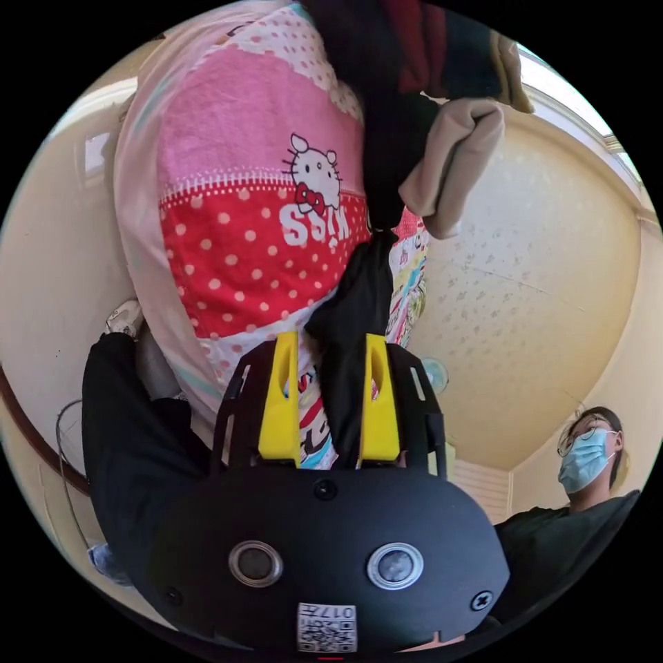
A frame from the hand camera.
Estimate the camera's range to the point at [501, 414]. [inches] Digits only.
68.8
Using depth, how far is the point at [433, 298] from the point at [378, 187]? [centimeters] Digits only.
160.0
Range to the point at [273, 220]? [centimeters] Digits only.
13.9
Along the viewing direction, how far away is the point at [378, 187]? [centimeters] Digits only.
28.1
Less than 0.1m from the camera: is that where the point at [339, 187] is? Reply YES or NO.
NO
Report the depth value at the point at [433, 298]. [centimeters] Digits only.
164.6
